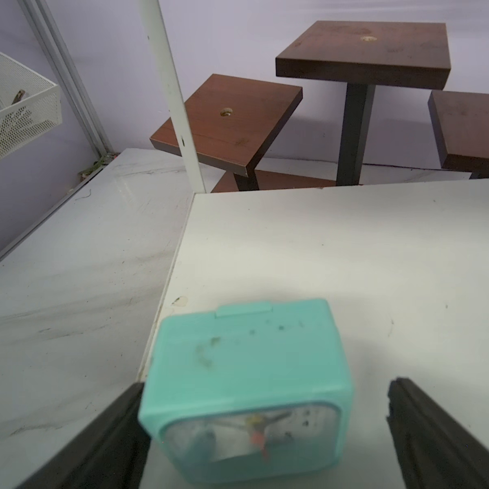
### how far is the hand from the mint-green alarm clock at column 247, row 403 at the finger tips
about 24 mm

